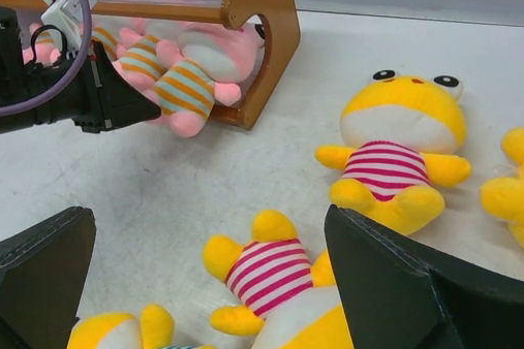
The axial distance from the jaws to the pink toy at (210, 57) is 352 mm.
The pink-striped shirt at (270, 273) lies to the gripper's right.
The TCP must translate sideways to align with the pink toy at (210, 57), by 4 mm right.
The axial distance from the jaws to the pink-striped shirt at (270, 273) is 74 mm.
